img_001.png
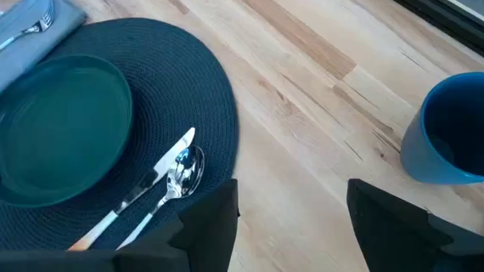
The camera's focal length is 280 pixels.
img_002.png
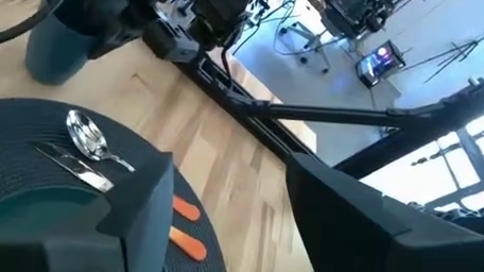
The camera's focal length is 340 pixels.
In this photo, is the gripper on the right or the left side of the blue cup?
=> right
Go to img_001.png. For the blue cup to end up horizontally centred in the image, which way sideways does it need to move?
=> left
